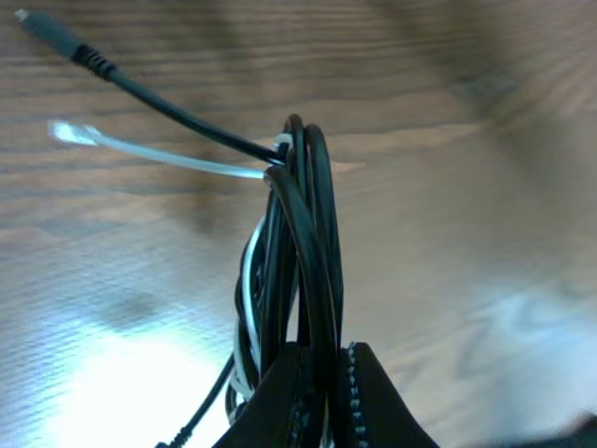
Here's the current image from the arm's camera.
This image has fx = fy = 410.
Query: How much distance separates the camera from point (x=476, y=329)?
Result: 378 mm.
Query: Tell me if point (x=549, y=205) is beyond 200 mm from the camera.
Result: Yes.
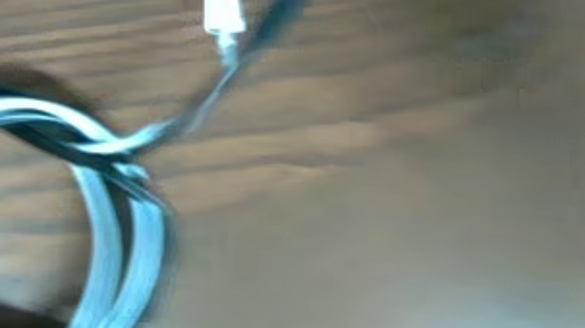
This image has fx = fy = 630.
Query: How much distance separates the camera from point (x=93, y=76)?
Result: 246 mm.
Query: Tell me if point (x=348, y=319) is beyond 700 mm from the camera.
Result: No.
